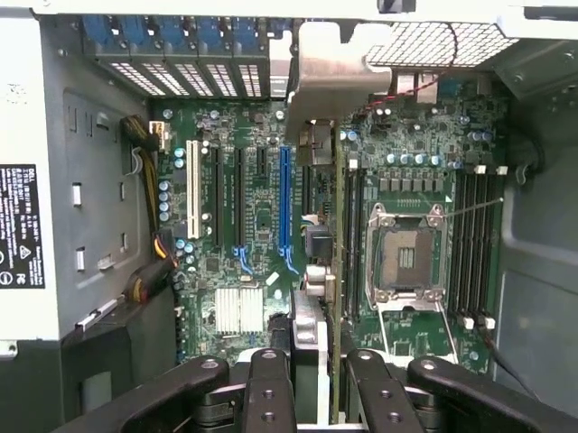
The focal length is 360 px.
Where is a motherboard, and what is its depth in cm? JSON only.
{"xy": [247, 212], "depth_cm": 32.8}
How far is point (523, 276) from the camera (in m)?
0.31
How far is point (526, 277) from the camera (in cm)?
30.7
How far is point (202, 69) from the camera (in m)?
0.23
